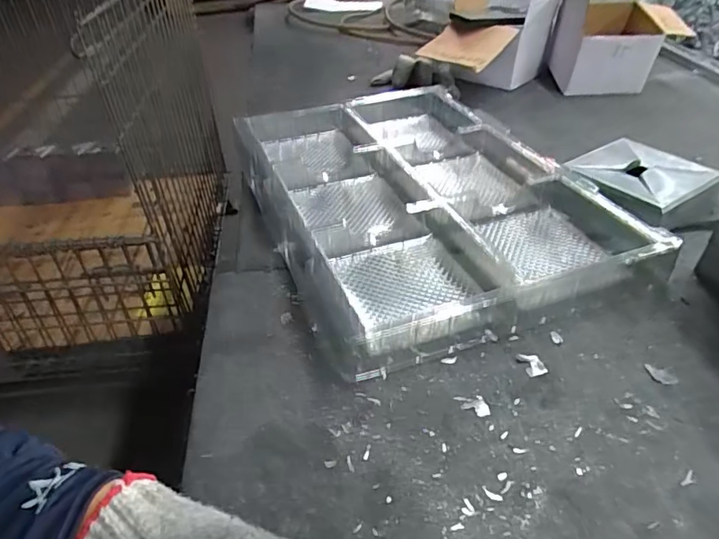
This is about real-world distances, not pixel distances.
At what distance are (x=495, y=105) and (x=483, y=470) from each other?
649 millimetres

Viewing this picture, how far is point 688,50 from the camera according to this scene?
0.943 meters

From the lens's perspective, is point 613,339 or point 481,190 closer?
point 613,339

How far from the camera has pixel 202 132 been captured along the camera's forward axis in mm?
1845

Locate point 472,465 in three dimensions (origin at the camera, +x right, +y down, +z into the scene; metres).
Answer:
(0.079, 0.136, 0.354)

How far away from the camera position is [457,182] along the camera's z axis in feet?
2.148

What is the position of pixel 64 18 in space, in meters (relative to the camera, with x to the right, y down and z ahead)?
(-1.026, -0.874, 1.756)

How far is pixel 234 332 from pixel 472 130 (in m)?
0.417

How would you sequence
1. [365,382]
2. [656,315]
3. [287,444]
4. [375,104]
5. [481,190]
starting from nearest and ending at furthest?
[287,444] < [365,382] < [656,315] < [481,190] < [375,104]

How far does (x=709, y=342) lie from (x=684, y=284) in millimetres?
77

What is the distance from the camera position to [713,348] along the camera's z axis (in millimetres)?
436

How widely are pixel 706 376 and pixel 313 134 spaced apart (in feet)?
1.814

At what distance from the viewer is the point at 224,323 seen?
467mm

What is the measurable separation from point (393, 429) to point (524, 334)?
15.0 centimetres

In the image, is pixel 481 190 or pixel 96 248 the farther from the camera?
pixel 96 248

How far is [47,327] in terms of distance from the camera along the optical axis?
1.161 meters

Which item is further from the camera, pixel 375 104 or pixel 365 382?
pixel 375 104

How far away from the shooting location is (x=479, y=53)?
797 mm

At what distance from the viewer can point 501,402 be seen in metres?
0.395

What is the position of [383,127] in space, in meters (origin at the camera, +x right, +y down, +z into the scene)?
(0.035, -0.213, 0.768)

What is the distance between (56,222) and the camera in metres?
1.833

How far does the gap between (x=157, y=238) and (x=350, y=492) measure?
0.853m

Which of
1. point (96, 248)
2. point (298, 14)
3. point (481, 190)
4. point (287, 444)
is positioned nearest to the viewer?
point (287, 444)
